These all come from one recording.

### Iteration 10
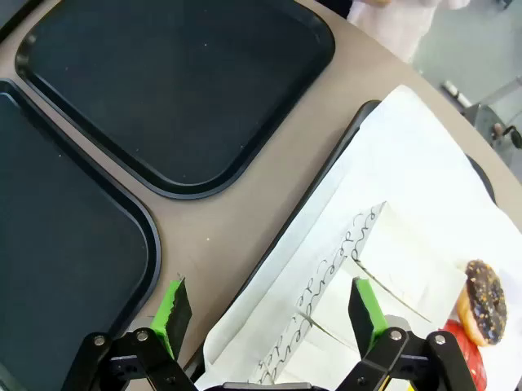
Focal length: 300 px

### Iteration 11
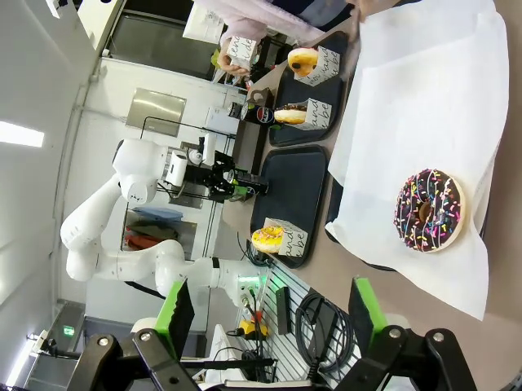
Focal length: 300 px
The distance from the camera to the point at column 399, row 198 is 0.325 meters.
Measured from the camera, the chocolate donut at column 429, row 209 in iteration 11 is 0.282 meters away.
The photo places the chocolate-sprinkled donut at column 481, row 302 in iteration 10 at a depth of 0.207 meters.
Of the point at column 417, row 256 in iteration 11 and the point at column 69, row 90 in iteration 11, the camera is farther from the point at column 69, row 90 in iteration 11.
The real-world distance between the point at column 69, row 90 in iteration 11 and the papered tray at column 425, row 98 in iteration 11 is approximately 4.101 meters.
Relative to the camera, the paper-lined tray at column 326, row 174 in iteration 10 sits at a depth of 0.247 meters.
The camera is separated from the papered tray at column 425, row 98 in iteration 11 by 0.343 meters.
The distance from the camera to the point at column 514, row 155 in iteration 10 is 1.028 meters.
